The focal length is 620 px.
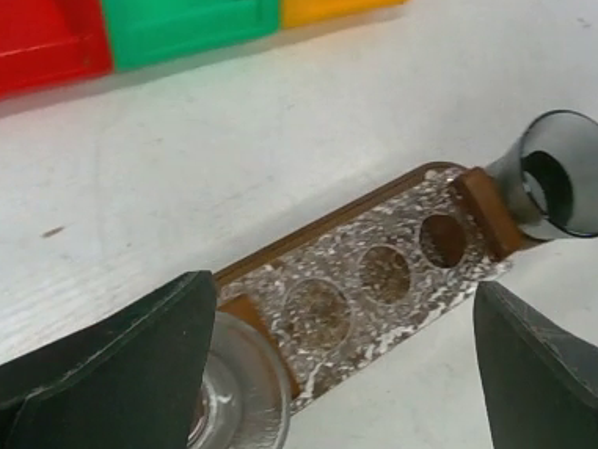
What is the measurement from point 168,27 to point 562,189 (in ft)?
0.941

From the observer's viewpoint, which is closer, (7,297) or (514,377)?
(514,377)

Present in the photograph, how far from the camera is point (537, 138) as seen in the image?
39.2 cm

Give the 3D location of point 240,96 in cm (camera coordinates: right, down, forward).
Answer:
(-4.2, -9.4, 45.8)

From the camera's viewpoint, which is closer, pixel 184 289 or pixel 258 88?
pixel 184 289

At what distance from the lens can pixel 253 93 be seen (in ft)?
1.515

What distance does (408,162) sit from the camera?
1.601 feet

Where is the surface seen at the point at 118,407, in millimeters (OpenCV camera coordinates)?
(-28, 28, 98)

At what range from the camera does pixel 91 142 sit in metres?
0.418

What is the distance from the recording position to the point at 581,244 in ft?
1.713

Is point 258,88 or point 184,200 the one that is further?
point 258,88

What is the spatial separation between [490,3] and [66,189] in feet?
1.328

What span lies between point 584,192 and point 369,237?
0.159m

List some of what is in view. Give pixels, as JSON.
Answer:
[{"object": "dark glass", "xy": [570, 173]}, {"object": "clear glass", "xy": [233, 408]}]

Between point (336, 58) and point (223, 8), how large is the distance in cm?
11.0

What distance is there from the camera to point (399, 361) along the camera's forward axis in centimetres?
44.3

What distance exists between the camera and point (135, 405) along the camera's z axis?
0.105 metres

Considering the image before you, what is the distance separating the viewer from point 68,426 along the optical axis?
0.271ft
